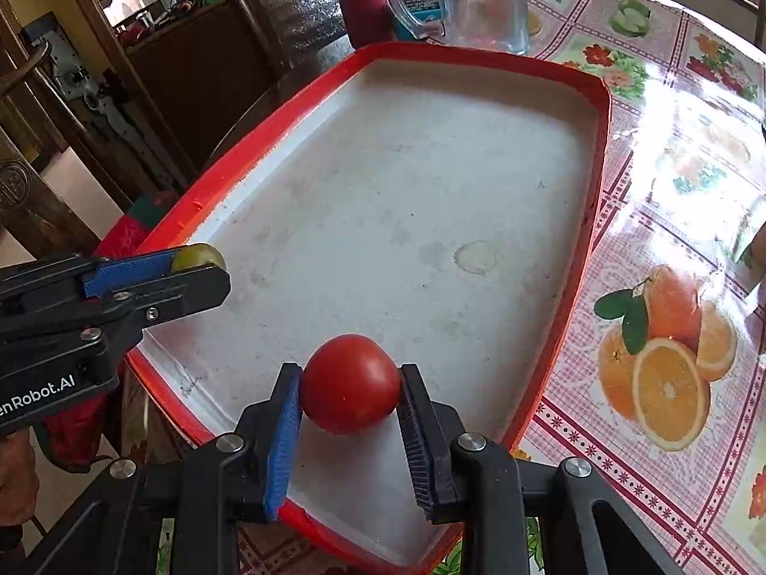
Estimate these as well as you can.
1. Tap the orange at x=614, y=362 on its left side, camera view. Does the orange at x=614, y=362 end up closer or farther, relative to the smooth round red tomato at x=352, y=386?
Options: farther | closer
farther
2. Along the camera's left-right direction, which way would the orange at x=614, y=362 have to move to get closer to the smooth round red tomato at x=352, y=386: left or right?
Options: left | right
left
